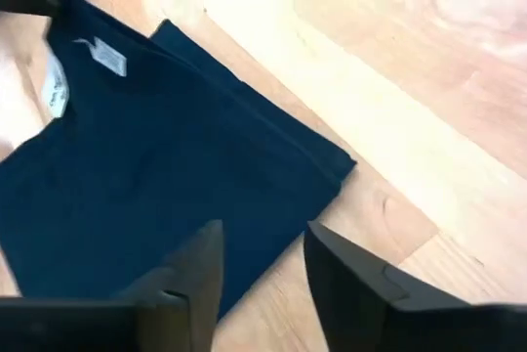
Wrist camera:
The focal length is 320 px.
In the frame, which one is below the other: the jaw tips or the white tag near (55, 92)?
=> the jaw tips
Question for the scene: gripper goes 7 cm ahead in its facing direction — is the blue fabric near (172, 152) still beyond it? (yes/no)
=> yes
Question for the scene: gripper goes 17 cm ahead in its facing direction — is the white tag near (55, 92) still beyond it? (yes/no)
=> yes
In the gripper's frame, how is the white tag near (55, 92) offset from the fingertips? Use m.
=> left by 0.197 m, up by 0.024 m, forward by 0.236 m
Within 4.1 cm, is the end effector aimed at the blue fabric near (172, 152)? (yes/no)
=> no
